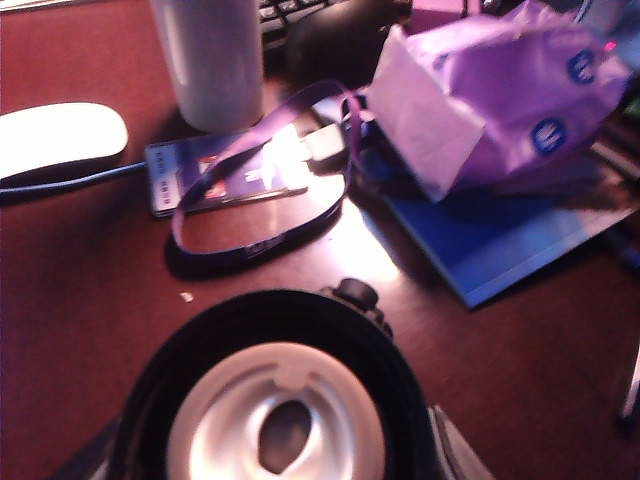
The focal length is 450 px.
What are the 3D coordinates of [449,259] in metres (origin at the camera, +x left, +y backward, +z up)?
(-0.077, -0.282, -0.013)

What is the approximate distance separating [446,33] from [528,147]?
0.272 ft

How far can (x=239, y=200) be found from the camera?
305mm

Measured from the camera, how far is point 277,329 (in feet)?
0.333

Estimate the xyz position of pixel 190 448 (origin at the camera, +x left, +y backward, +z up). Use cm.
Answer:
(2.5, -8.5, -3.9)

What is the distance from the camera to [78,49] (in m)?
0.390

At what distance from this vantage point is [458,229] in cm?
29.3

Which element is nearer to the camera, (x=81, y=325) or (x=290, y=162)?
(x=81, y=325)

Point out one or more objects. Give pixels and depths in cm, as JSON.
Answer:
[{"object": "black thermos bottle cap", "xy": [275, 401], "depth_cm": 9.3}]

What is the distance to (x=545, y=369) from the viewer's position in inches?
9.88

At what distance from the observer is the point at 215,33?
27.5 cm

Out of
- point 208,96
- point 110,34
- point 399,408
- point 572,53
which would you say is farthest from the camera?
point 110,34

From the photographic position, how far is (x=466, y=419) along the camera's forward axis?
0.768 ft

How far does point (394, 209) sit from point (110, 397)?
0.650 feet

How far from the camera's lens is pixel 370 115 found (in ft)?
1.124

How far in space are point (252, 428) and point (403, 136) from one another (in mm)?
234

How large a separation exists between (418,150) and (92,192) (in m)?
0.216
